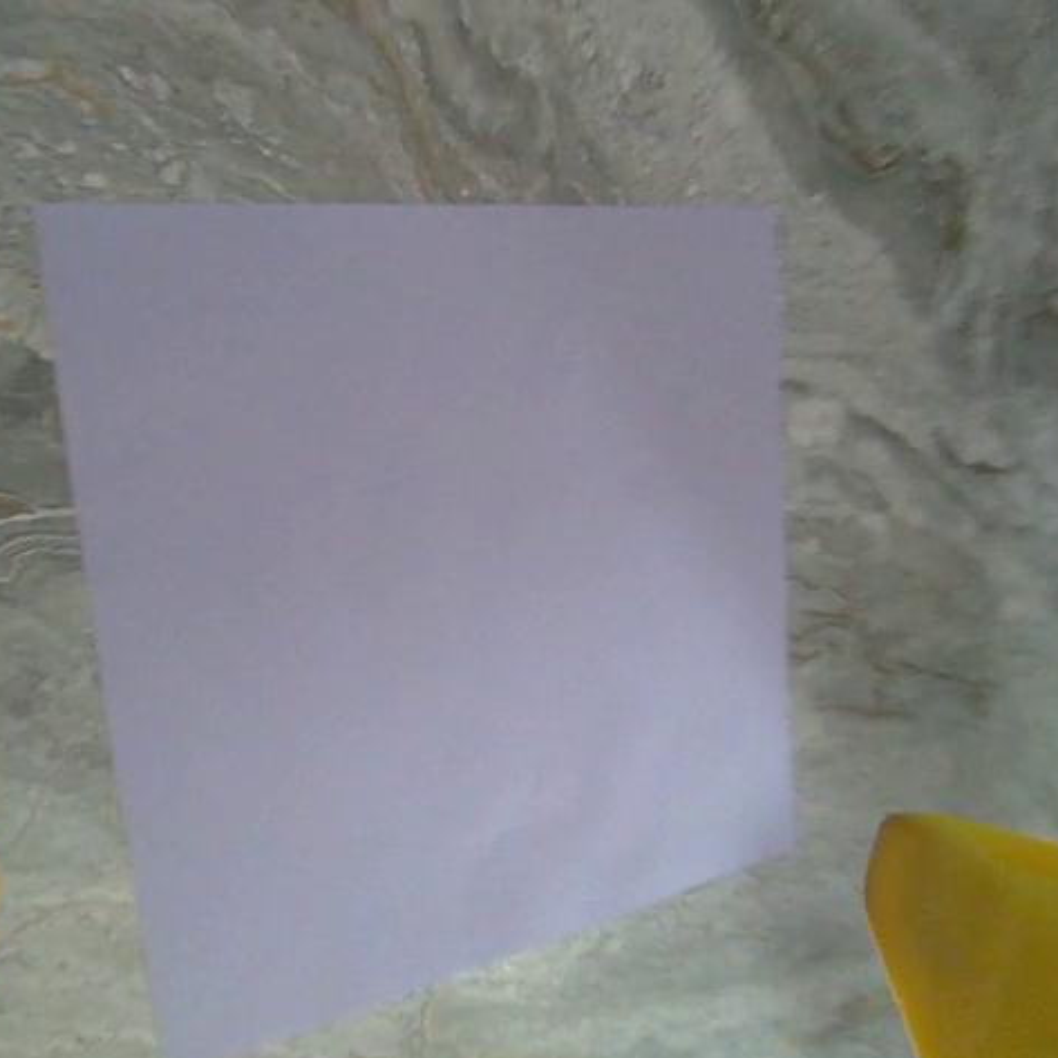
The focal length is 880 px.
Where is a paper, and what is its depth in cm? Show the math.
Pixel: (430, 475)
Edge pixels: (403, 207), (502, 958)
Size in pixels = sqrt((502 - 403)^2 + (958 - 207)^2) = 757 px
Real size ≈ 19.6 cm
Depth = focal length * real size / size in pixels = 880 * 19.6 / 757 = 22.8 cm
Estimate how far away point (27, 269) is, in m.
0.173
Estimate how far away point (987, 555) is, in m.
0.302
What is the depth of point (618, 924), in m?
0.253
